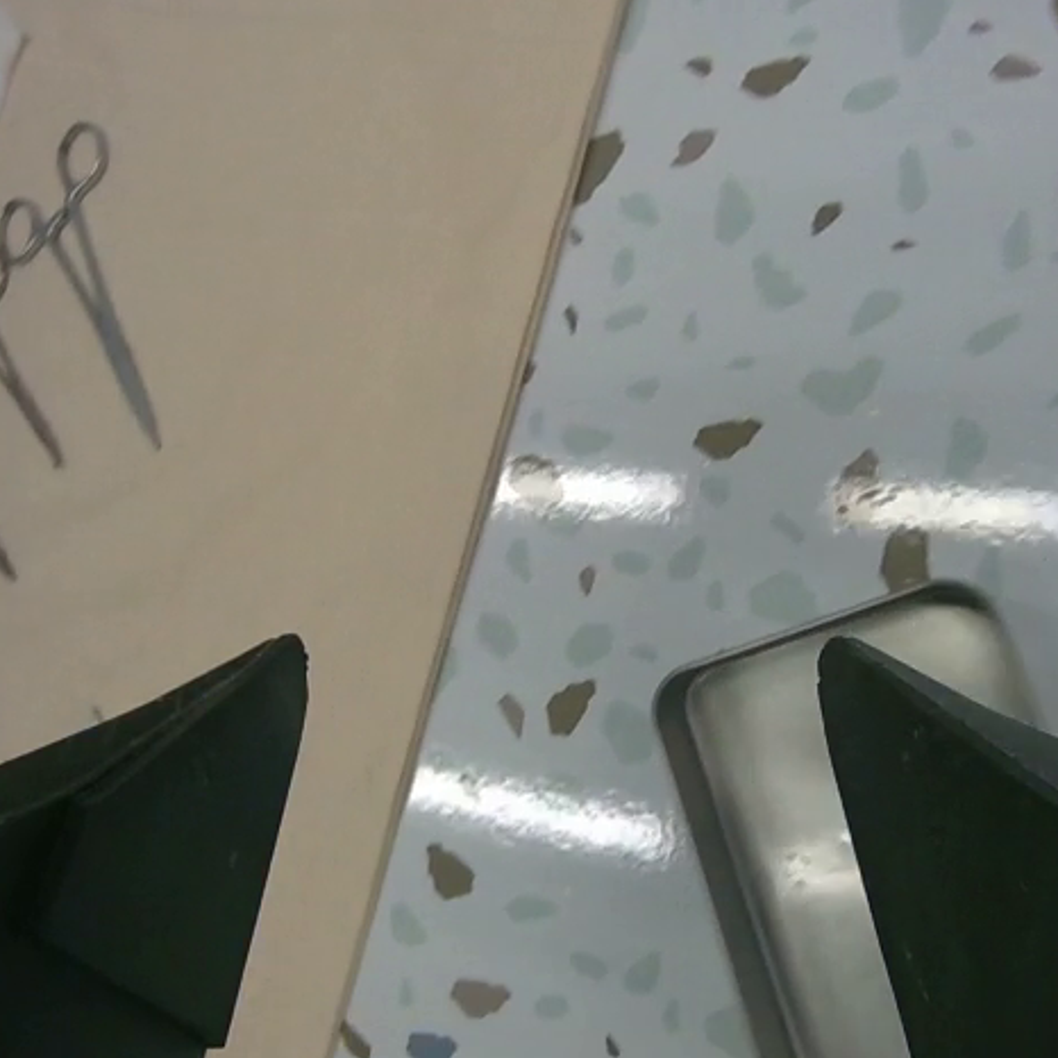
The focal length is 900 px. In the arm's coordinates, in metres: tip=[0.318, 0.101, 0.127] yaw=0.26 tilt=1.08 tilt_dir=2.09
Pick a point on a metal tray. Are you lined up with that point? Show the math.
Metal tray: pixel (741, 720)
Going straight down, the gripper lands at: (738, 669)
Offset right in the picture ≈ 0.000 m
Offset up in the picture ≈ -0.015 m
Picture right, in the arm's axes = (cos(yaw), sin(yaw)) = (cos(0.26), sin(0.26)) = (0.966, 0.257)
Picture up, in the arm's axes = (-sin(yaw), cos(yaw)) = (-0.257, 0.966)
Move = offset right · picture right + offset up · picture up = 0.000 · (0.966, 0.257) + (-0.015) · (-0.257, 0.966) = (0.004, -0.014) m
Target = tip + move = (0.318, 0.101) + (0.004, -0.014) = (0.322, 0.087) m
Length of the move = √(0.004² + (-0.014)²) = 0.015 m
Lined up (within 0.02 m)? 0.015 < 0.02, so yes
